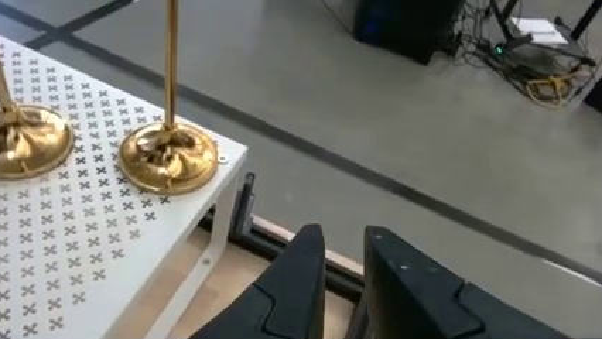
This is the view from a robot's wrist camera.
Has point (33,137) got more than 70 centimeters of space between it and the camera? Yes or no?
no
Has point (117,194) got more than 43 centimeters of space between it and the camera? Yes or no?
no
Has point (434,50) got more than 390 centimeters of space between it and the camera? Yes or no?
no
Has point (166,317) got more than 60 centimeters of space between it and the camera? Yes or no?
no
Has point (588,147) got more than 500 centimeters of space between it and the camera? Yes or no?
no
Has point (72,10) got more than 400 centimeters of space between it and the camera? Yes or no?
no
